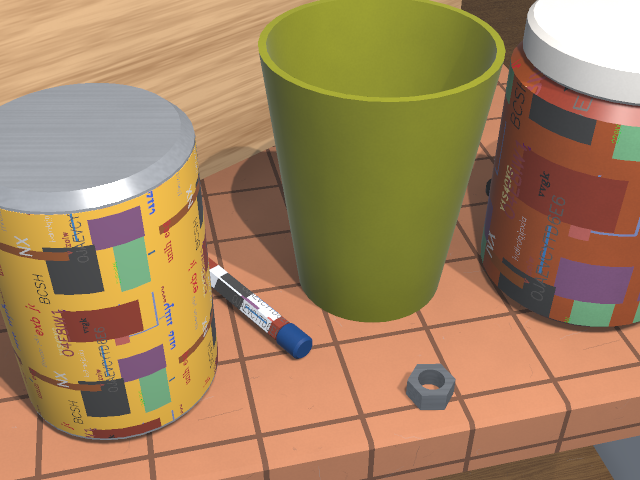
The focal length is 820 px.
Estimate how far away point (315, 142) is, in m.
0.288
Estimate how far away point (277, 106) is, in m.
0.294
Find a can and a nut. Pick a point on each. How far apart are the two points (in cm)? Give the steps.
Can: at (105, 258), depth ~ 24.4 cm
Nut: at (432, 378), depth ~ 31.8 cm
Gap across the image ~ 11.8 cm
Depth gap = 31.8 - 24.4 = 7.4 cm
Straight-line distance = sqrt(gap across the image**2 + depth gap**2) = sqrt(11.8**2 + 7.4**2) = 13.9 cm
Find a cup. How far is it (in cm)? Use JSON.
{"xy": [376, 152], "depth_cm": 28.2}
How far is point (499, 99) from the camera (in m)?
0.501
